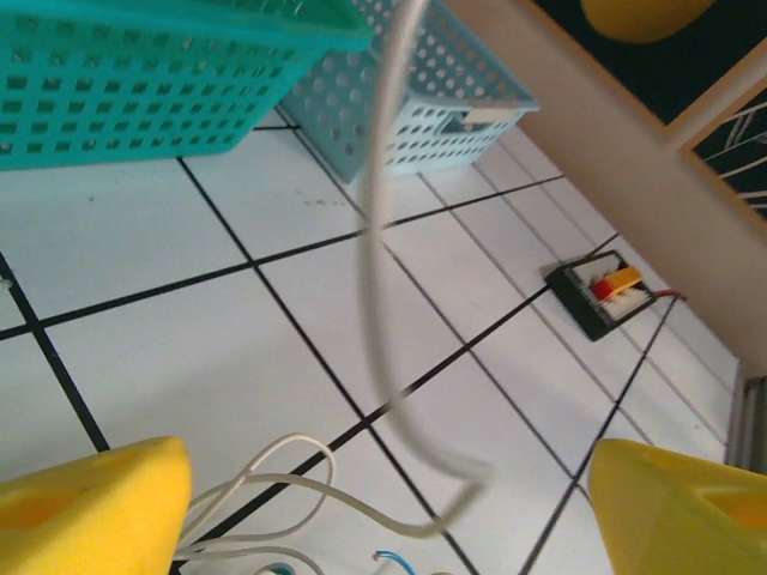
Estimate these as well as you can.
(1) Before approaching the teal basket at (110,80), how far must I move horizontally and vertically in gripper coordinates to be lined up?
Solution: 4.2 inches to the left, 2.5 inches up
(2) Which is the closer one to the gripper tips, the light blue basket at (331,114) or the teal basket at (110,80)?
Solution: teal basket
